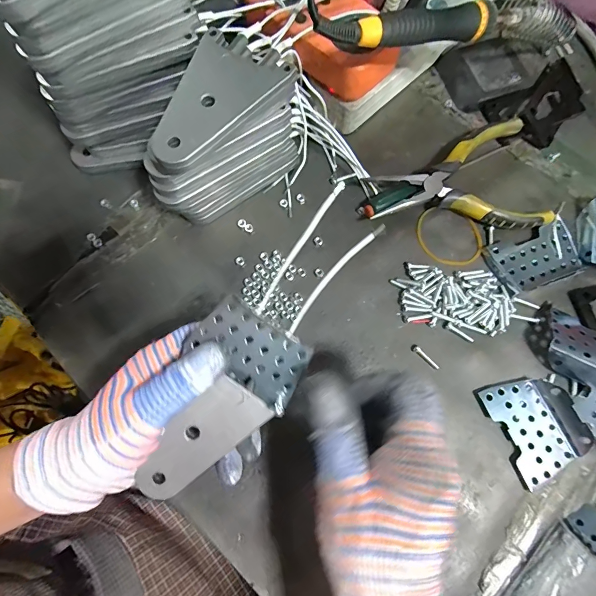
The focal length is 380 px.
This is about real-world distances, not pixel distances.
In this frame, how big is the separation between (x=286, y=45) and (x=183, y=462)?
0.289 meters

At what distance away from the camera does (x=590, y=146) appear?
34.1 cm

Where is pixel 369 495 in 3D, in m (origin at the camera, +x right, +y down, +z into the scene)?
(0.034, 0.093, 0.178)

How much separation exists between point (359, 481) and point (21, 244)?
319 mm

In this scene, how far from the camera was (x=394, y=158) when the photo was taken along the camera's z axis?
34.0 centimetres

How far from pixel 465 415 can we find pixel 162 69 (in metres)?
0.333

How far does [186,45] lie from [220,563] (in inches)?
17.66

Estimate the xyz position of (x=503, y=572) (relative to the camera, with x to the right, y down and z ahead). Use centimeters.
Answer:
(13.6, 18.2, 25.1)

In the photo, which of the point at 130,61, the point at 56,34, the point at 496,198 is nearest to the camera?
the point at 56,34

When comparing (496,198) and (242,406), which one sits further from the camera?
(496,198)

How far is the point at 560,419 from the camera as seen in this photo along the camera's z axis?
27.2 centimetres

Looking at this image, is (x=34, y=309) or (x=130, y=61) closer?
(x=130, y=61)

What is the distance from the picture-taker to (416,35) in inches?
9.83

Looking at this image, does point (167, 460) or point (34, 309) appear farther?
point (34, 309)

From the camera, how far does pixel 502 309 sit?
0.293 meters

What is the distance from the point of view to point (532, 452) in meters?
0.267

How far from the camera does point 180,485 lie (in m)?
0.237

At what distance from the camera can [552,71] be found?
33.8cm

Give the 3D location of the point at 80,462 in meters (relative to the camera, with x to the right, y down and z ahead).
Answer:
(-0.115, 0.087, 0.200)

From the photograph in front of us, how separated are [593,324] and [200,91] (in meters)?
0.335

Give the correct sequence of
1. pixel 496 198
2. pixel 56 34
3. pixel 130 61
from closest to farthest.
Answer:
1. pixel 56 34
2. pixel 130 61
3. pixel 496 198

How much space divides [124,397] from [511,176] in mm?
351

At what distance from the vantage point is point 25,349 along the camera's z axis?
0.909 m
